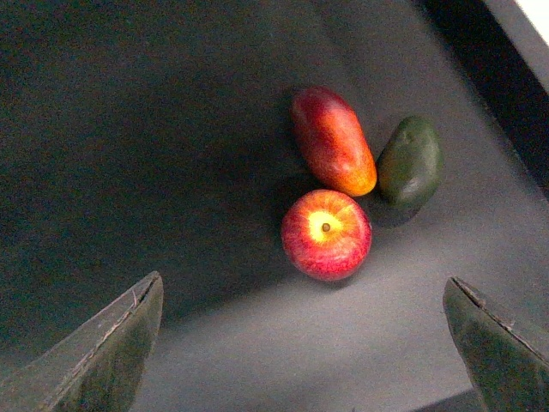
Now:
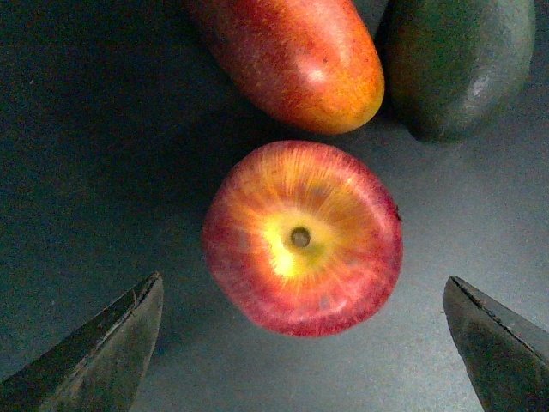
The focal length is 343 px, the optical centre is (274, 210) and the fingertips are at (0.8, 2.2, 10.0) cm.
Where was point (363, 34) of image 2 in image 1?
[368, 154]
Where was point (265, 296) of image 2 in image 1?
[306, 245]
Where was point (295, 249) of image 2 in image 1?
[323, 231]
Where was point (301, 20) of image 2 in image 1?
[342, 143]
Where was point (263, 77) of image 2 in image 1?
[322, 163]
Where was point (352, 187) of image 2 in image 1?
[351, 208]
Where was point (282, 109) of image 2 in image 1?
[328, 178]
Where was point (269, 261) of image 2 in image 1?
[311, 232]
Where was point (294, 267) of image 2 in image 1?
[321, 237]
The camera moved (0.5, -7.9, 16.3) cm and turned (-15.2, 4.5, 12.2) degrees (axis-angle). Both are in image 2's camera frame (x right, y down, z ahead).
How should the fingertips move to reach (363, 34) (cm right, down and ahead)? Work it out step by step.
Same point in image 1: (368, 154)
Lens distortion: small
Without the rotation = (368, 154) rotated by (15.2, -4.5, -12.2) degrees = (322, 39)
Shift in x = 322 − 363 = -41 px
Pixels from centre = 322 − 274 = 48 px
Depth = (focal length × move right − pixels from centre × move ahead) ÷ shift = (343 × 0.5 − 48 × 16.3) ÷ (-41) = (171.5 − 782.4) ÷ (-41) = -610.9 ÷ (-41) = 14.9 cm
Right of the camera = (x − centre x) × depth ÷ focal length = (363 − 274) × 14.9 ÷ 343 = 3.9 cm
Down from the camera = (y − centre y) × depth ÷ focal length = (34 − 210) × 14.9 ÷ 343 = -7.6 cm
From the fingertips = (right, down, depth) − fingertips = (3.9, -7.6, 14.9) − (0.8, 2.2, 10.0) = (3.1, -9.8, 4.9) cm
Is that point where the fingertips would close? no
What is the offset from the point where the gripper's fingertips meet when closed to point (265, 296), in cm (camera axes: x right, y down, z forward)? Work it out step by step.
Same point in image 1: (306, 245)
Lens distortion: small
Without the rotation = (306, 245) rotated by (15.2, -4.5, -12.2) degrees = (276, 149)
Shift in y = 149 − 296 = -147 px
Pixels from centre = 149 − 210 = -61 px
Depth = (focal length × move down − pixels from centre × move ahead) ÷ shift = (343 × (-7.9) − (-61) × 16.3) ÷ (-147) = (-2709.7 − (-994.3)) ÷ (-147) = -1715.4 ÷ (-147) = 11.7 cm
Right of the camera = (x − centre x) × depth ÷ focal length = (265 − 274) × 11.7 ÷ 343 = -0.3 cm
Down from the camera = (y − centre y) × depth ÷ focal length = (296 − 210) × 11.7 ÷ 343 = 2.9 cm
From the fingertips = (right, down, depth) − fingertips = (-0.3, 2.9, 11.7) − (0.8, 2.2, 10.0) = (-1.1, 0.7, 1.7) cm
Is that point where the fingertips would close? maybe
